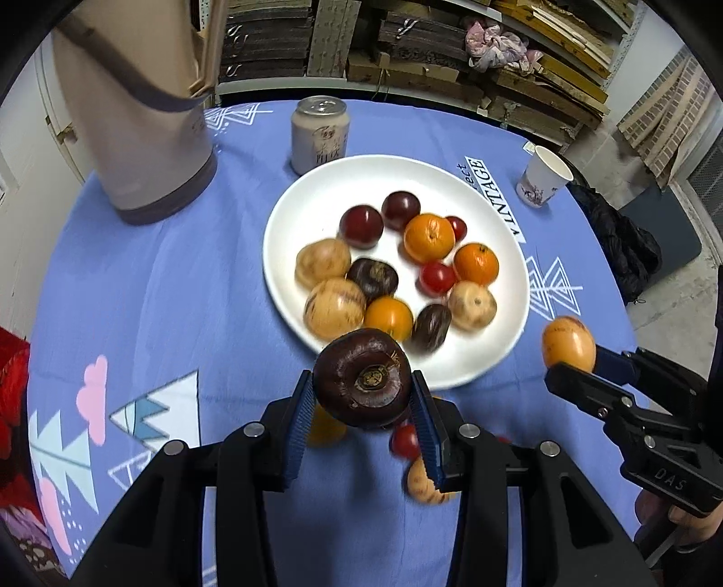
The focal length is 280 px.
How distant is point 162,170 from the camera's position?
0.209m

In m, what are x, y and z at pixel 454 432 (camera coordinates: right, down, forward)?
(0.029, 0.040, 0.079)

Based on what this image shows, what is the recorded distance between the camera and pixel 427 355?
0.734 feet

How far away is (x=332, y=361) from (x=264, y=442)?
0.045 metres

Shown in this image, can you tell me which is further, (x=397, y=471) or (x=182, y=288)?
(x=182, y=288)

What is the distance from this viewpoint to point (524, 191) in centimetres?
34.8

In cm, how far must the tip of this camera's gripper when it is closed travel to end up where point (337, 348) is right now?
2.8

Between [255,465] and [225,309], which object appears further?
[225,309]

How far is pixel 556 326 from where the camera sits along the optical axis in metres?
0.124

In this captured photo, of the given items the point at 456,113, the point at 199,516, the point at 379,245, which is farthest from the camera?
the point at 456,113

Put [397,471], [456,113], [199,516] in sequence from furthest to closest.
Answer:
1. [456,113]
2. [397,471]
3. [199,516]

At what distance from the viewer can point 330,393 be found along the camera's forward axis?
4.22 inches

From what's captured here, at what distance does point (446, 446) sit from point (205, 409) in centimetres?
19.3

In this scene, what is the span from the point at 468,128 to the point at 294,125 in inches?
14.20

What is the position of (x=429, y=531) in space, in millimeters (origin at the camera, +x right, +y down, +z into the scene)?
(54, 185, 170)

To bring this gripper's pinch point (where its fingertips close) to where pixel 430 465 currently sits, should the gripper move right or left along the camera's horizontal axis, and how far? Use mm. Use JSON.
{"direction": "right", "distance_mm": 21}

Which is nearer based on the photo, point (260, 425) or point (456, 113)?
point (260, 425)

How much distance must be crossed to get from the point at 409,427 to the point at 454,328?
99mm

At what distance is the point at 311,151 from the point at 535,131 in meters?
1.374

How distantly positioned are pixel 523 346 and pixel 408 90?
3.890 feet

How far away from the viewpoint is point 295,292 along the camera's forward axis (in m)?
0.223

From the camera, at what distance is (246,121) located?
329 millimetres

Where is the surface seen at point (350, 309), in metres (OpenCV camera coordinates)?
(-0.009, 0.001, 0.188)

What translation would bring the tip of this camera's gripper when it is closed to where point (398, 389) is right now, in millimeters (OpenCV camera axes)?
(15, -1, -21)

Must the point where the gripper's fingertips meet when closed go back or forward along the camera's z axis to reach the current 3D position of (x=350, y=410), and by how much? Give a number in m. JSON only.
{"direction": "back", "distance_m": 0.024}

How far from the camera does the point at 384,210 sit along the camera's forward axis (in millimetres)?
258

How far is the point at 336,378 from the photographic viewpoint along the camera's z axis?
108 millimetres
